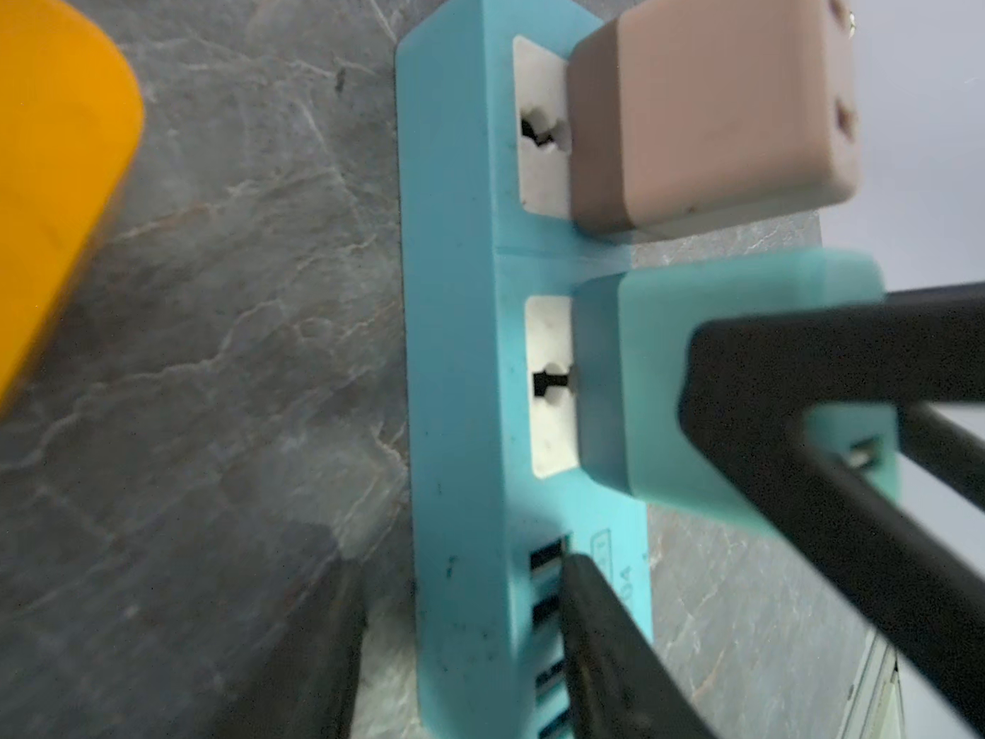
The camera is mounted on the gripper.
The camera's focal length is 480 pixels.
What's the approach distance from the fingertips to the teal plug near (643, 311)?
The teal plug near (643, 311) lies ahead of the gripper tips, along the gripper axis, by 1.7 centimeters.
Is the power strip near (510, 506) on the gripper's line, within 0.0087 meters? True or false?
false
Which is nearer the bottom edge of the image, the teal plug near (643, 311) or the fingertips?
The fingertips are closer to the bottom edge than the teal plug near (643, 311).
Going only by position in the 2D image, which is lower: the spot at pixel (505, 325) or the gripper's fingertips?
The gripper's fingertips are lower in the 2D image.
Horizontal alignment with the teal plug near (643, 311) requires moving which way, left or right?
The side of the gripper that the teal plug near (643, 311) is on is the right.
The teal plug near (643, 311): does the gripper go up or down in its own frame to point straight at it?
In the end effector's frame, the vertical direction toward the teal plug near (643, 311) is up.
